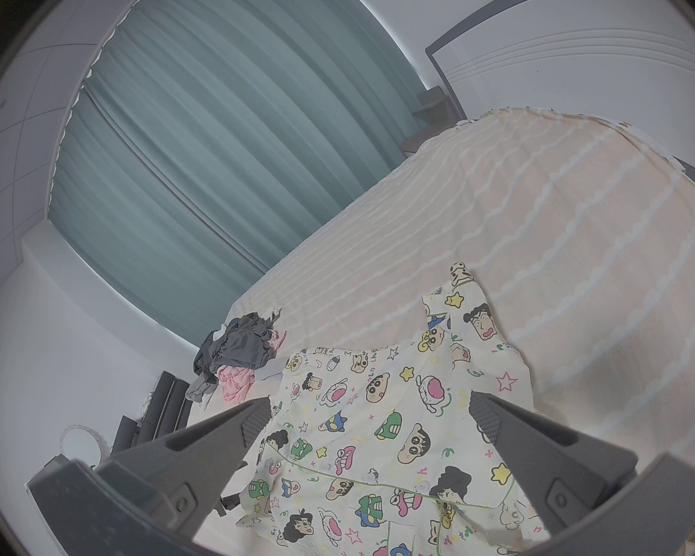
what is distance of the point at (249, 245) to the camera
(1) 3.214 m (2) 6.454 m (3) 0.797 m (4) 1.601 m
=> (4)
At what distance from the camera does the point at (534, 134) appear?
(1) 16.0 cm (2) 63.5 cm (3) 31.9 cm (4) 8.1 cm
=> (3)
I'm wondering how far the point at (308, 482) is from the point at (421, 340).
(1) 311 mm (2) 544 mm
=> (1)
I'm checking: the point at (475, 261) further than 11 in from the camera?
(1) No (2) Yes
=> (2)
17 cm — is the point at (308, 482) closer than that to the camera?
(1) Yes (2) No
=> (2)
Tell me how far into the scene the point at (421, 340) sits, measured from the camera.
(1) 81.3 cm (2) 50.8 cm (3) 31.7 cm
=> (3)
